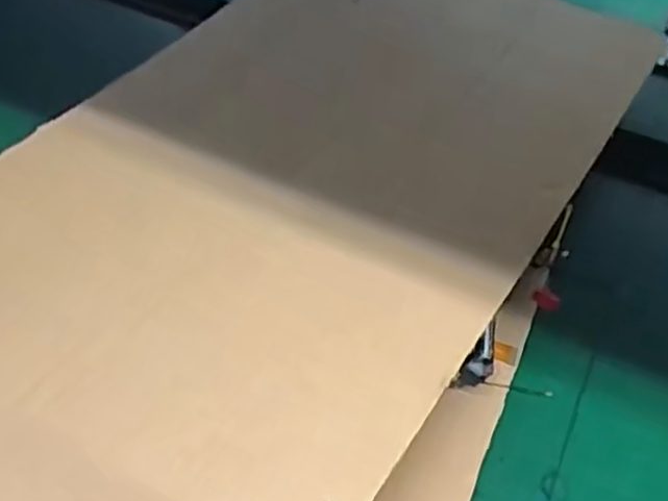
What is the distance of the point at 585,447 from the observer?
37.2 centimetres

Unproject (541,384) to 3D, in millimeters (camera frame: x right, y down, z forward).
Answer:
(115, 74, 392)

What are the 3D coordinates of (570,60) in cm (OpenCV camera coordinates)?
(15.2, -12.3, 44.6)

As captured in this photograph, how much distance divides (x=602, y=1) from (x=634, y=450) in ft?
1.448

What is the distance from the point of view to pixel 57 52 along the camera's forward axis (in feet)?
3.267

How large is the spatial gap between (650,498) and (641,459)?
0.066 ft

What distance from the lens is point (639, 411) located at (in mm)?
388

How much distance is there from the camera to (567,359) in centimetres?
40.5

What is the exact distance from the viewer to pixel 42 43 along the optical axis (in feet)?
3.164

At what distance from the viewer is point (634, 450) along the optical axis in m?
0.373

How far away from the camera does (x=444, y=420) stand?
363mm

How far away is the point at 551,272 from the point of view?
441 millimetres

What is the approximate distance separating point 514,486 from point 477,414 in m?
0.040

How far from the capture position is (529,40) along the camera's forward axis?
1.554 ft

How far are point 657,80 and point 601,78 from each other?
0.161 m

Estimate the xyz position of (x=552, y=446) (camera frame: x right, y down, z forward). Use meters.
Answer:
(0.114, 0.102, 0.370)
